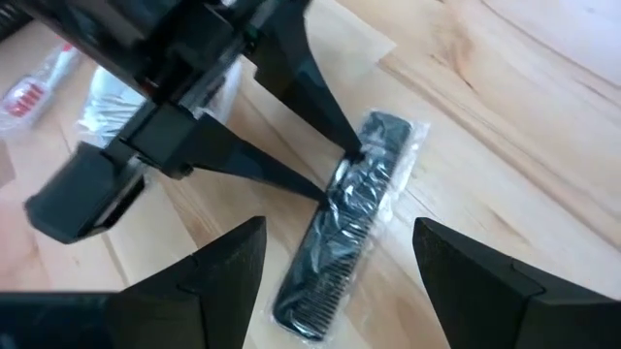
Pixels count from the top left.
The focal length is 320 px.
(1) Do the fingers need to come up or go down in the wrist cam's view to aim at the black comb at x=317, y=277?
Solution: down
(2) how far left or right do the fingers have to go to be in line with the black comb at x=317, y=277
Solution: 0.007 meters to the left
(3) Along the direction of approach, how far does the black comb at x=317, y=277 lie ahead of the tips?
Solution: 0.034 meters
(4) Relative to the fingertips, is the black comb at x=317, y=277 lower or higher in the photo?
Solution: lower
